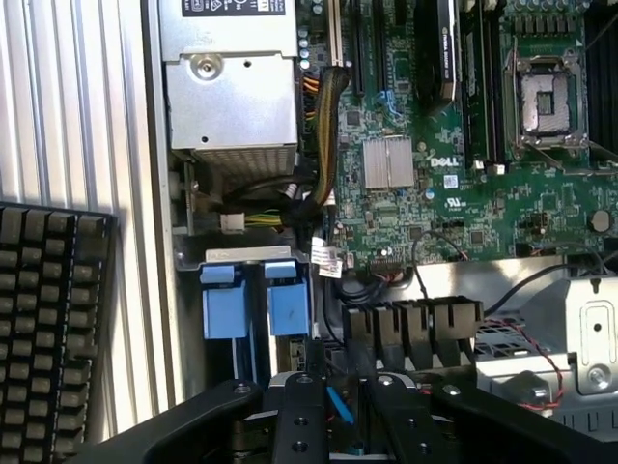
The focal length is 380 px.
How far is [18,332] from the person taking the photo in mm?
316

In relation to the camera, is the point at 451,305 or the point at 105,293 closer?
the point at 451,305

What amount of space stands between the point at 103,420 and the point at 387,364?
27.7 cm

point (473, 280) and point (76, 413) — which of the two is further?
point (473, 280)

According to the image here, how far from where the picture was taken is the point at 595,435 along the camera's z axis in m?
0.281

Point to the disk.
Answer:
(341, 405)

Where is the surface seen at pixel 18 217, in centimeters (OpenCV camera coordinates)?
(-24.1, -1.6, 31.2)

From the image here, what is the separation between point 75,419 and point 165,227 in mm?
243

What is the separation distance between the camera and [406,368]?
0.269 meters

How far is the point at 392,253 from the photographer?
348 millimetres

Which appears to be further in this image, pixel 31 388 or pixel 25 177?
pixel 25 177

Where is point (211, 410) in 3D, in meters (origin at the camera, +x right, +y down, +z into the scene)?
(-0.023, 0.042, 0.091)

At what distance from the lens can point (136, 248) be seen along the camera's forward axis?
35.4 cm

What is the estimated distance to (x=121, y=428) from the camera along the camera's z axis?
360 millimetres

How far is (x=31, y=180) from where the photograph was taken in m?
0.344

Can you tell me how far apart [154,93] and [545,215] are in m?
0.338

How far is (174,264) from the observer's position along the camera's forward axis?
186 millimetres

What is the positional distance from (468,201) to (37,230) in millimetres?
378
